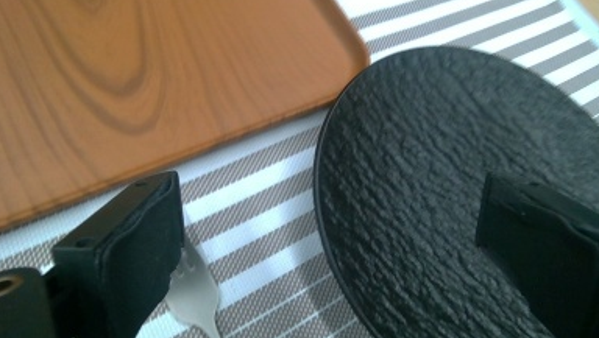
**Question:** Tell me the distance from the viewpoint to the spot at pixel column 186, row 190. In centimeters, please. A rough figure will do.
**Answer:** 18 cm.

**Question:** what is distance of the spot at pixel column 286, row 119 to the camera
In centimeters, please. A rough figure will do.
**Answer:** 20 cm.

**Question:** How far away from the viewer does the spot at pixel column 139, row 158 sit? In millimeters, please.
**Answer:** 182 mm.

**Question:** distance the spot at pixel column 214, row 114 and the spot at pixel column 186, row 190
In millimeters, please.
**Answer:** 48 mm.

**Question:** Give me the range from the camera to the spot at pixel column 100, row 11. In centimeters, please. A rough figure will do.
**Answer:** 21 cm.

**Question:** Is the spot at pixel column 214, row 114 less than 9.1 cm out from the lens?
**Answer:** No.

